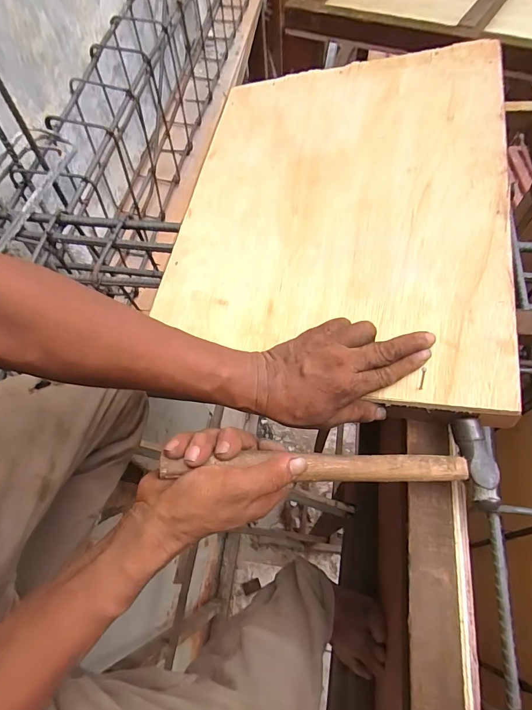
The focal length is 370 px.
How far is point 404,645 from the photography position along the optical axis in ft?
1.669

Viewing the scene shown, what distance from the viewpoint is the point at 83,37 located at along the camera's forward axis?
881 mm

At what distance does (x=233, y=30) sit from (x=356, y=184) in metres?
1.720

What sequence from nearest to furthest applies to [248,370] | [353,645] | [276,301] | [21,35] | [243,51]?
[248,370] → [276,301] → [353,645] → [21,35] → [243,51]

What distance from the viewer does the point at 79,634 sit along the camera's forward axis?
0.243 m

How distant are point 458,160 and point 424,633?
497 millimetres

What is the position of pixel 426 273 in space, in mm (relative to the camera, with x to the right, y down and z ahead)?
(170, -86, 395)

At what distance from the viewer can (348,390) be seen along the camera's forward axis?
1.072 ft

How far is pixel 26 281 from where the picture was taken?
0.259 m

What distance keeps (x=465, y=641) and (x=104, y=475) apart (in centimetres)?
49.9

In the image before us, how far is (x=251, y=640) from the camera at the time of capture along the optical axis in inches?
17.04

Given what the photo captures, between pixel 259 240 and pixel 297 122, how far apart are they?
204 mm

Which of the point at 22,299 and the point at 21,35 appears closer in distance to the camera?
the point at 22,299

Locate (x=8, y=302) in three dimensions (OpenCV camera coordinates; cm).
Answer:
(-17.4, -3.5, 25.5)

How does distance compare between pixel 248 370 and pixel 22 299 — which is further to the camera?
pixel 248 370

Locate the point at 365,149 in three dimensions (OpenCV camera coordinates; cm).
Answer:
(13.3, -27.3, 50.2)

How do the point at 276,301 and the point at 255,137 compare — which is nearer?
the point at 276,301

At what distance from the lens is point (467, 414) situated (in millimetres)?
337

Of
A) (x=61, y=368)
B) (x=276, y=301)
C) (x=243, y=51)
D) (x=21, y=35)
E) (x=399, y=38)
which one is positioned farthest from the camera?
(x=243, y=51)

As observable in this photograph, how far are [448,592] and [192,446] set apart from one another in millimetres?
252

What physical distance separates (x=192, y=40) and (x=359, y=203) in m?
1.509

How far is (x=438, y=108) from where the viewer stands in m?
0.492

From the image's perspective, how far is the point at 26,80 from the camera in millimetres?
738
